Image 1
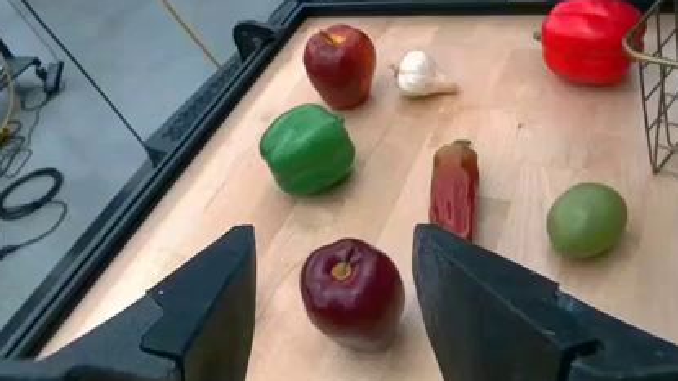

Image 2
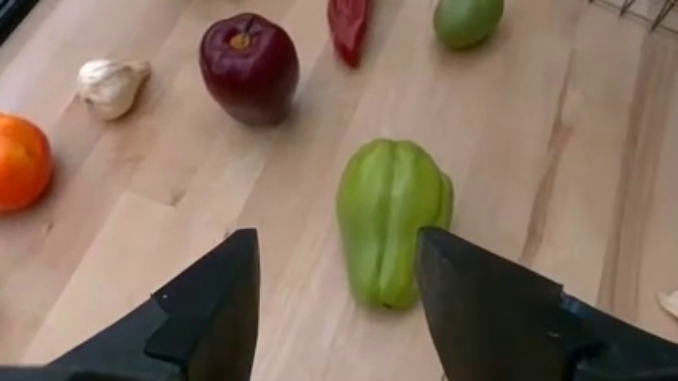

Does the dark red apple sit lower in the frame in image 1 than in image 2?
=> Yes.
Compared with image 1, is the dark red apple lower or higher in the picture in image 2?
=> Higher.
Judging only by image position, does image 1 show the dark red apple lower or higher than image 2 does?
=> Lower.
